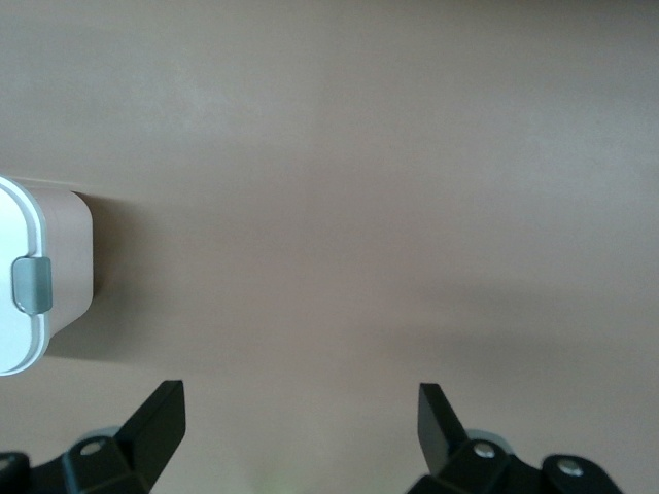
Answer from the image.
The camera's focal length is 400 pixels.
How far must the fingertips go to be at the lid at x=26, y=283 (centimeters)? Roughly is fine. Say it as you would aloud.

forty-two centimetres

